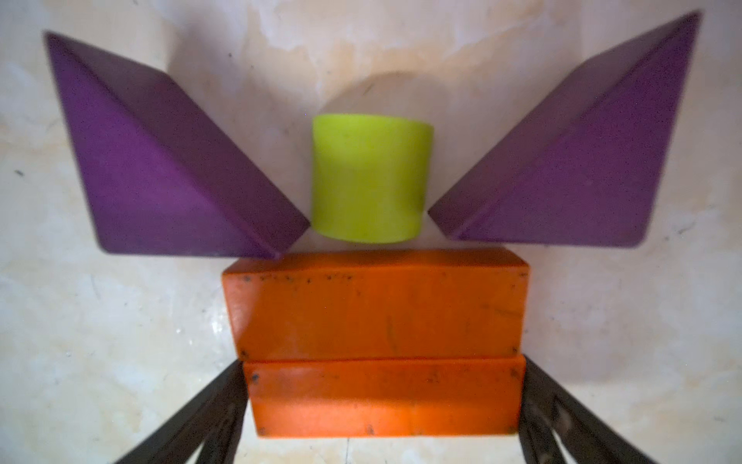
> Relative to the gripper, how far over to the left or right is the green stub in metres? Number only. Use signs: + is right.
-0.001
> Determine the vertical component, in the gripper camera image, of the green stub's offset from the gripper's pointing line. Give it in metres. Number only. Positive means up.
0.069
